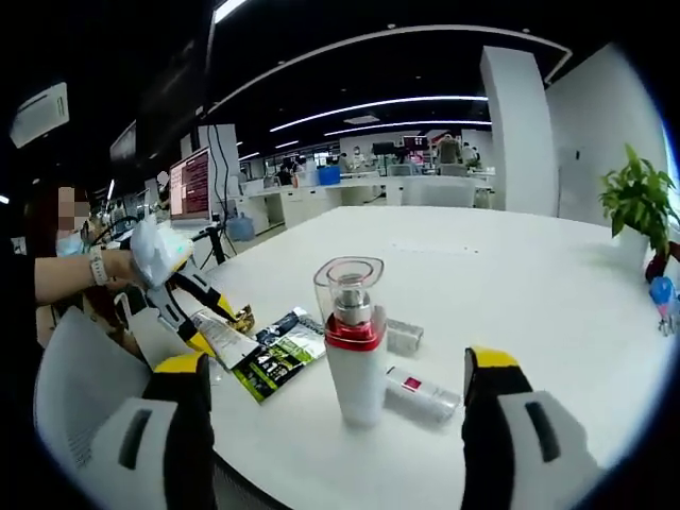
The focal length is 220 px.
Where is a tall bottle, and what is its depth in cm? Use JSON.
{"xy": [347, 298], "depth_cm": 12.6}
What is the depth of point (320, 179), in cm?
288.2
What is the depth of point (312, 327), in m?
0.323
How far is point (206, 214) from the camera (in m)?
0.567
